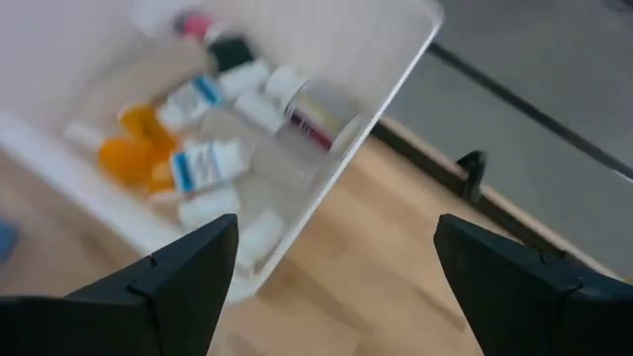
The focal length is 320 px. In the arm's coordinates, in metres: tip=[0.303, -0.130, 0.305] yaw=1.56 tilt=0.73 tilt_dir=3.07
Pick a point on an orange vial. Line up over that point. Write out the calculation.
Orange vial: pixel (134, 157)
Spot straight below the gripper: (308, 284)
Gap right in the image ~ -0.214 m
Gap up in the image ~ 0.139 m
Image right, in the arm's axes = (cos(yaw), sin(yaw)) = (cos(1.56), sin(1.56)) = (0.011, 1.000)
Image up, in the arm's axes = (-sin(yaw), cos(yaw)) = (-1.000, 0.011)
Move = gap right * image right + gap up * image up = -0.214 * (0.011, 1.000) + 0.139 * (-1.000, 0.011) = (-0.141, -0.212) m
Goal = tip + move = (0.303, -0.130) + (-0.141, -0.212) = (0.162, -0.342) m
Length of the move = sqrt((-0.141)**2 + (-0.212)**2) = 0.255 m
Already lined up (within 0.02 m)? 0.255 >= 0.02, so no
